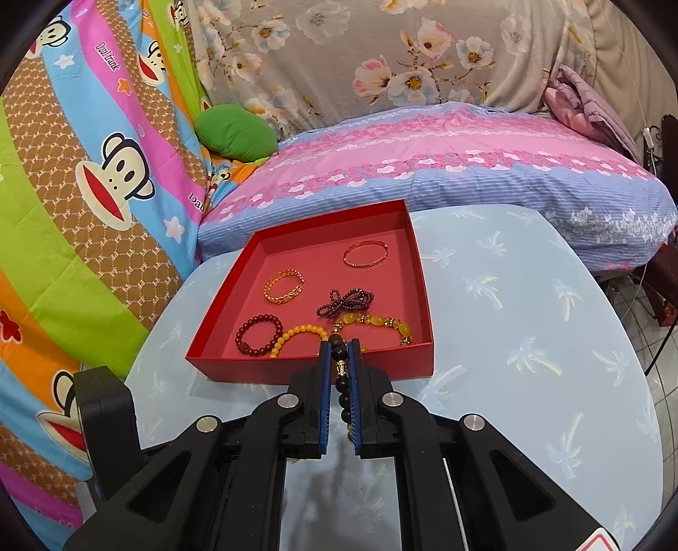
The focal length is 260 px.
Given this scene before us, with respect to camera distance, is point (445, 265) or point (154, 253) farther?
point (154, 253)

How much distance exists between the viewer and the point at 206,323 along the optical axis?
0.27 m

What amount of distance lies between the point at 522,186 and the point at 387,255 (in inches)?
11.48

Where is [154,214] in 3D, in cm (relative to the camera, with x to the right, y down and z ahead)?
(-38.1, -14.5, 42.8)

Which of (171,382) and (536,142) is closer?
(171,382)

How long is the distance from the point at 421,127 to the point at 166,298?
34.29 inches

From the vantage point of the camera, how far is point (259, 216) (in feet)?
1.64

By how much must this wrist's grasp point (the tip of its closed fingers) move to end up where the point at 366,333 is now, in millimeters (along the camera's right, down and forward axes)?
(24, 11, 127)

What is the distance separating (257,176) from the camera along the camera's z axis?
2.415 ft

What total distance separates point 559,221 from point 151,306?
0.77 metres

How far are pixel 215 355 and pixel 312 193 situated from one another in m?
0.35

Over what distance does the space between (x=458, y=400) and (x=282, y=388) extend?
0.16 metres

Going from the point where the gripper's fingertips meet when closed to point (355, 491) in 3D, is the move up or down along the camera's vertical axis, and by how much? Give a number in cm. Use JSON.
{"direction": "down", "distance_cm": 11.5}

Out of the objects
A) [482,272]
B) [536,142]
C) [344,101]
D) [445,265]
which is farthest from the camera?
[344,101]

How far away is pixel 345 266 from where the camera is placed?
0.35 meters

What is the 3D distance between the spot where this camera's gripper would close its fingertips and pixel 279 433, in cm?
6.8

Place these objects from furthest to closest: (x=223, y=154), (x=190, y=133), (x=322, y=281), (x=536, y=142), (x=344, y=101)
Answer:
1. (x=344, y=101)
2. (x=223, y=154)
3. (x=190, y=133)
4. (x=536, y=142)
5. (x=322, y=281)

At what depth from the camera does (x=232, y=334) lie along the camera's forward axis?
0.31 meters

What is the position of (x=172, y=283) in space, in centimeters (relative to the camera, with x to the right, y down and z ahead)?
(-33.7, -0.3, 44.9)

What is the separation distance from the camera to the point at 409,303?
268 millimetres

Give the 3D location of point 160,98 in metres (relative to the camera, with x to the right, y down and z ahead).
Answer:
(-0.526, -0.545, 0.480)

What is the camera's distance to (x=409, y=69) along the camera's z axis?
78.6 cm

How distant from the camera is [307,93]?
921mm

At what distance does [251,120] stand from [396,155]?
0.67 meters

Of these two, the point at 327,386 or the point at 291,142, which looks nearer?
the point at 327,386

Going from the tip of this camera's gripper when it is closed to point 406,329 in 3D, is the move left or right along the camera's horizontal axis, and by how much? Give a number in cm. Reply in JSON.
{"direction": "right", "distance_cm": 6.1}

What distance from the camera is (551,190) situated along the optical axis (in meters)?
0.33
